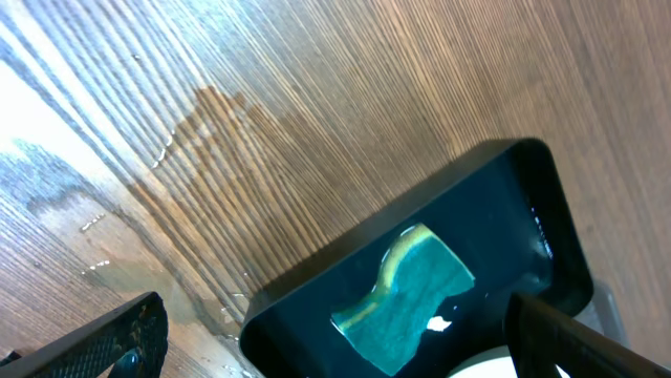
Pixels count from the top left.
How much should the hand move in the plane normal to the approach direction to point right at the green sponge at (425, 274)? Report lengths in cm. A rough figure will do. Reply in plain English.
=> The alignment correction needed for the green sponge at (425, 274) in the gripper's frame is 7cm right and 10cm down.
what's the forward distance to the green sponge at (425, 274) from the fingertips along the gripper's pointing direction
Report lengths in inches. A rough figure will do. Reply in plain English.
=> Moving straight along its axis, the tool tip reaches the level of the green sponge at (425, 274) after 6in.
